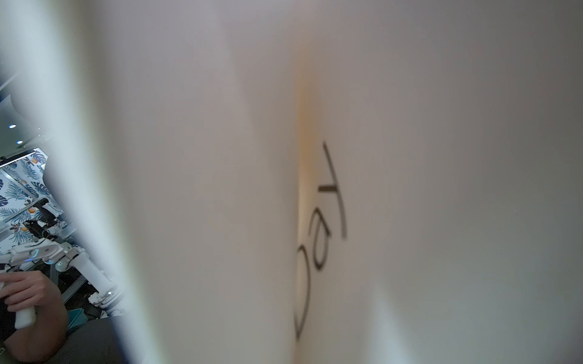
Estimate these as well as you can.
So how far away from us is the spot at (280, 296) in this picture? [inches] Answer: 4.7 inches
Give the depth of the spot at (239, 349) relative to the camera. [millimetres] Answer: 118 millimetres
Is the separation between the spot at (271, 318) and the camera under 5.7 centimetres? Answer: Nope
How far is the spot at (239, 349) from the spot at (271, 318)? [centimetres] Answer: 6.9 centimetres
